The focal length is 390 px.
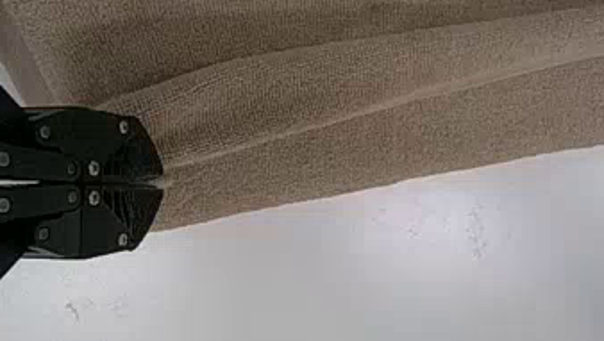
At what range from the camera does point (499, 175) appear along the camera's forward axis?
1.072 ft

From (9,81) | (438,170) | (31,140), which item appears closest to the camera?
(31,140)

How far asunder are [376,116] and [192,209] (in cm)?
13.7

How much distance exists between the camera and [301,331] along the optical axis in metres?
0.353

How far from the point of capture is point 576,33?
270 mm

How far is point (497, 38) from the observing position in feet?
0.855

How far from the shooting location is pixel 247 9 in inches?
8.73

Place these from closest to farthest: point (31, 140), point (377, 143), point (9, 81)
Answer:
point (31, 140)
point (9, 81)
point (377, 143)

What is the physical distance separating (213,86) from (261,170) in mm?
63

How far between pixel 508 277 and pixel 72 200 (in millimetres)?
413

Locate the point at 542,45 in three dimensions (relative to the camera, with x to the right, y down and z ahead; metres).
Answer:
(0.164, -0.086, 0.270)

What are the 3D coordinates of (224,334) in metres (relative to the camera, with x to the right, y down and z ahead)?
(-0.067, 0.141, 0.327)

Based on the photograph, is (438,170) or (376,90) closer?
(376,90)

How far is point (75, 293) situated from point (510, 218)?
36.5cm

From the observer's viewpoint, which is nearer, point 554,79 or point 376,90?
point 376,90

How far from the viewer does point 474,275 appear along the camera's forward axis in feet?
1.268

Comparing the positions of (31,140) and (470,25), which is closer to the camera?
(31,140)

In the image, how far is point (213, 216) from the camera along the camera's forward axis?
25.1cm

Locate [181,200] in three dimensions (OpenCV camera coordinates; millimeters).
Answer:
(-75, 19, 239)

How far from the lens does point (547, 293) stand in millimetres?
443

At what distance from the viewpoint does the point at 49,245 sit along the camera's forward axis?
0.440ft

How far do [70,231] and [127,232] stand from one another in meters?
0.029
